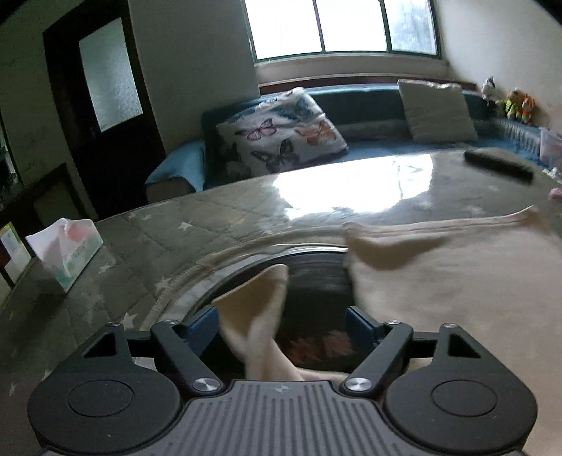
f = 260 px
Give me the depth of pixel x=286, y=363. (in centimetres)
16 cm

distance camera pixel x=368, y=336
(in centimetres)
11 cm

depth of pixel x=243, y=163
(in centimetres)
132 cm

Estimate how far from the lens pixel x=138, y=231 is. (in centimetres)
38 cm

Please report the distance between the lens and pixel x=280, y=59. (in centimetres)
195 cm

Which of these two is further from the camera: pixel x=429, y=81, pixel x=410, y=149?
Pixel x=429, y=81

